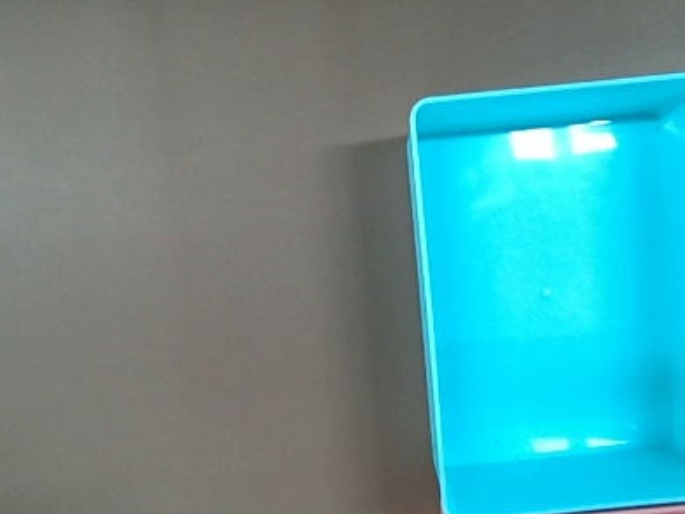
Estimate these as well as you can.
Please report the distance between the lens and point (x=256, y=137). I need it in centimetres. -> Around 60.0 cm
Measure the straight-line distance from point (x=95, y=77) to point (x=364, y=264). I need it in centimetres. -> Around 28.7 cm
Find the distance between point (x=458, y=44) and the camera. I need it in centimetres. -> Around 60.3 cm
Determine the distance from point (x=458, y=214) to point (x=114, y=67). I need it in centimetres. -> Around 32.7 cm
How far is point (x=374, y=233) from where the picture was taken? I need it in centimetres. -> Around 60.4 cm
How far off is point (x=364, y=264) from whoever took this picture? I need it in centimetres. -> Around 60.4 cm
